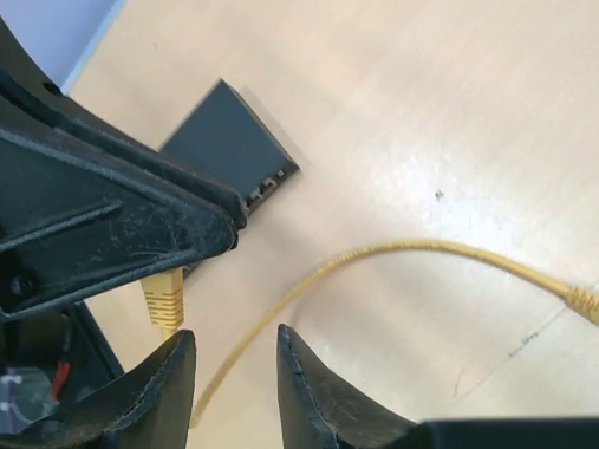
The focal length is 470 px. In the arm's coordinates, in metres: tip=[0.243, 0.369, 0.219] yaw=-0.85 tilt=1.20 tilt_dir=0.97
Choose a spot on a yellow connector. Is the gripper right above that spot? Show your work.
Yellow connector: at (163, 287)
Where the gripper would land: (399, 366)
Offset right in the picture ≈ -0.025 m
Offset up in the picture ≈ 0.018 m
Picture right, in the arm's axes = (cos(yaw), sin(yaw)) = (cos(-0.85), sin(-0.85)) = (0.660, -0.751)
Picture up, in the arm's axes = (-sin(yaw), cos(yaw)) = (0.751, 0.660)
Move = offset right × picture right + offset up × picture up = -0.025 × (0.660, -0.751) + 0.018 × (0.751, 0.660) = (-0.003, 0.031) m
Goal = tip + move = (0.243, 0.369) + (-0.003, 0.031) = (0.240, 0.400) m
Length of the move = √((-0.003)² + 0.031²) = 0.031 m
Lined up (within 0.02 m)? 0.031 ≥ 0.02, so no
